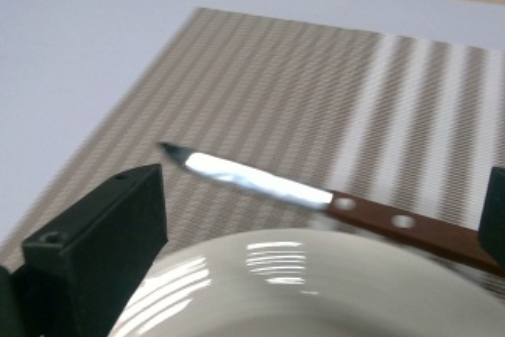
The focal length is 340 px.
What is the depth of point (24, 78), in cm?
25.1
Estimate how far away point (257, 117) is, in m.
0.207
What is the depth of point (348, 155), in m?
0.186
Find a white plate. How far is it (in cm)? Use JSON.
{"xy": [278, 283], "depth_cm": 13.4}
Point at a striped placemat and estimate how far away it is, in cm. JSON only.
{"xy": [381, 116], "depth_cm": 19.9}
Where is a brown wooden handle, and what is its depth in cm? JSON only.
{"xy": [448, 241], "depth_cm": 14.9}
